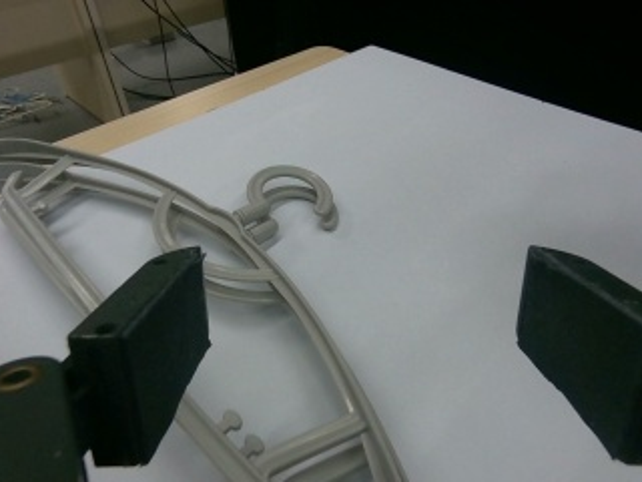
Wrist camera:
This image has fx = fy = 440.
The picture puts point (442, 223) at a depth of 345 mm.
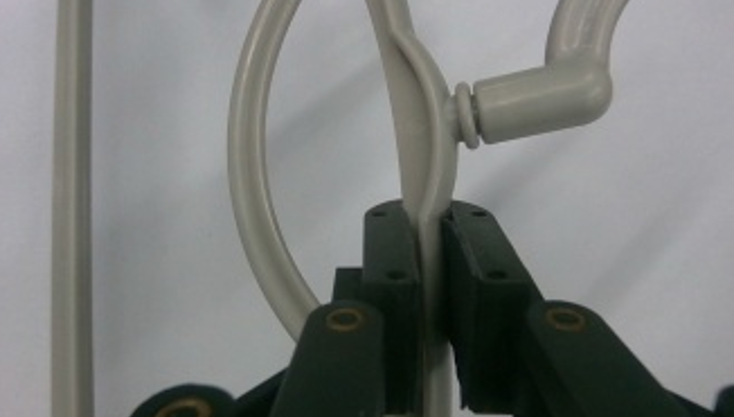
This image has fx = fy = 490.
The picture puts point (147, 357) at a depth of 157 mm.
